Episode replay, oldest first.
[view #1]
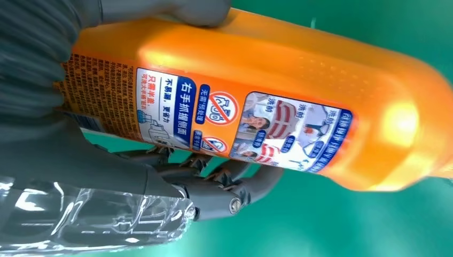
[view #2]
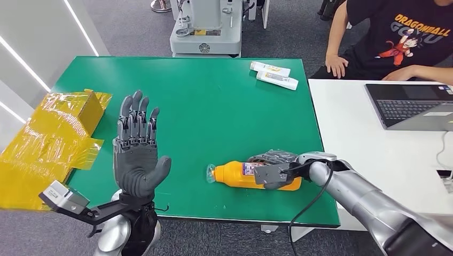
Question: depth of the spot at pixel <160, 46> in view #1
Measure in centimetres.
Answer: Approx. 10.2 cm

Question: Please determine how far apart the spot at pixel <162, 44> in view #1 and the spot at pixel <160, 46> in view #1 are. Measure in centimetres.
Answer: Approx. 0.1 cm

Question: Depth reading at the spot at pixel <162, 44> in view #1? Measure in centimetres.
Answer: Approx. 10.2 cm

